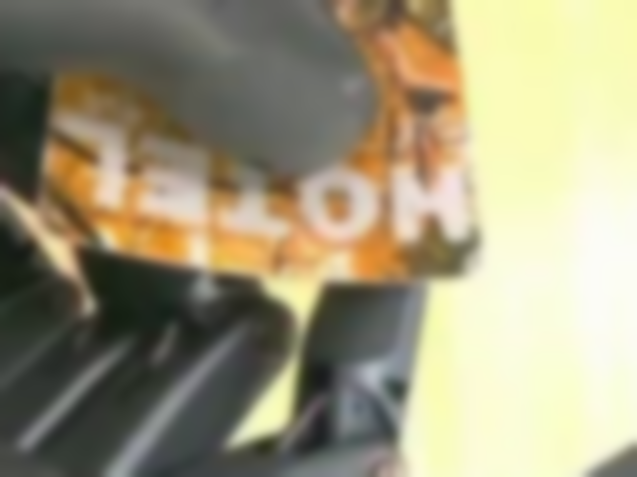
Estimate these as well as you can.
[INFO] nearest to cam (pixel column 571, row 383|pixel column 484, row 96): pixel column 484, row 96
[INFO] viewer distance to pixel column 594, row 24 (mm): 426
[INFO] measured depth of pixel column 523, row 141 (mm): 397
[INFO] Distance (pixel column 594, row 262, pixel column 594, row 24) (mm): 110
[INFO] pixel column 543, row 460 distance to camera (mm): 424
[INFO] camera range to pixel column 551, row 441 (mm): 428
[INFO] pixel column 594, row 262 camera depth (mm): 442
